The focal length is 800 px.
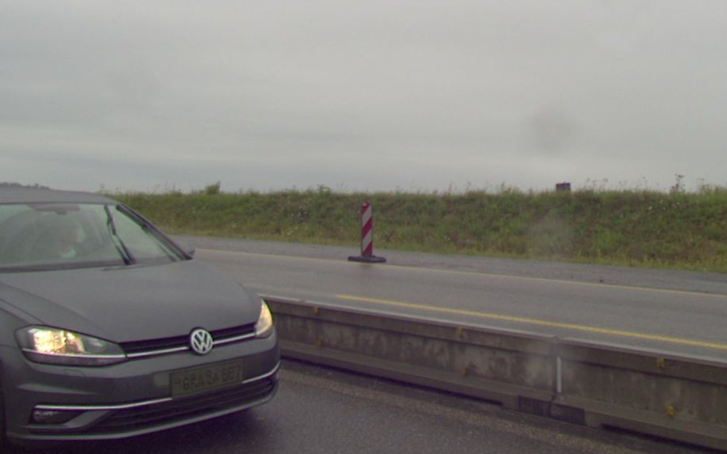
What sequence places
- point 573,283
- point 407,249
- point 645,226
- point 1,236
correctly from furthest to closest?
point 407,249, point 645,226, point 573,283, point 1,236

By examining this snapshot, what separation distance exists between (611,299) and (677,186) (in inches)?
549

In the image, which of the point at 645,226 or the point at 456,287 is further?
the point at 645,226

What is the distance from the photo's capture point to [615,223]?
72.1ft

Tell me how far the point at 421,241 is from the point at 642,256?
7.55 m

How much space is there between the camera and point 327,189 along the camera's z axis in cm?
3169

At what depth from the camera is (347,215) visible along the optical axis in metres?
28.8

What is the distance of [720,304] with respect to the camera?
33.8 feet

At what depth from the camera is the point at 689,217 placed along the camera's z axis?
2098 centimetres

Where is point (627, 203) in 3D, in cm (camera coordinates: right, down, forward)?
(765, -65, 2272)

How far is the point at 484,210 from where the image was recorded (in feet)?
83.4

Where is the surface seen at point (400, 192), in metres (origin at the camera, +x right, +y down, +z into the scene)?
(1.53, -1.40, 33.02)

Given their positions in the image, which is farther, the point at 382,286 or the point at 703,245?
the point at 703,245

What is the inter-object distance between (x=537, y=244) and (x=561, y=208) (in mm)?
2602

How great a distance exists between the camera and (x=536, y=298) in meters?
11.1

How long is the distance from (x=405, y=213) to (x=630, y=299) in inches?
652

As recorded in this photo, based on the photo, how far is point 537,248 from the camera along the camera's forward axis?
21570 millimetres

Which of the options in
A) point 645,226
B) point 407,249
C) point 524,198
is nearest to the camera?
point 645,226

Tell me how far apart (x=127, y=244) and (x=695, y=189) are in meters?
21.6

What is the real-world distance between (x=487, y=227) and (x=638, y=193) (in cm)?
458

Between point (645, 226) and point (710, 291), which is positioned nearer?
point (710, 291)

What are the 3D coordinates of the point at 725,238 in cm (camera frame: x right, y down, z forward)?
(901, 29, 1952)

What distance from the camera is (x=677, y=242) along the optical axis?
2021cm
